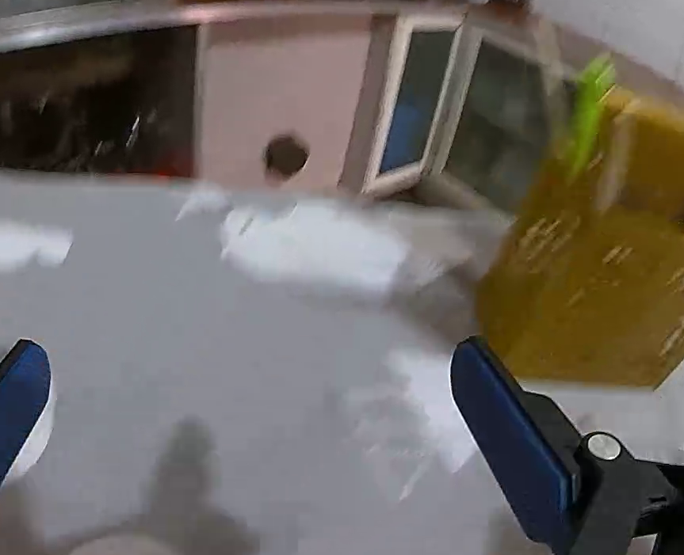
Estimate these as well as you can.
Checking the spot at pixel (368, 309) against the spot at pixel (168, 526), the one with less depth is the spot at pixel (168, 526).
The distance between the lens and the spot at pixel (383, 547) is 20 cm.
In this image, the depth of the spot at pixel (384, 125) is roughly 138 cm.
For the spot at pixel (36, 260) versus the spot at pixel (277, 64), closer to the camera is the spot at pixel (36, 260).
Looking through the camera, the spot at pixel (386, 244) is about 35 cm away.
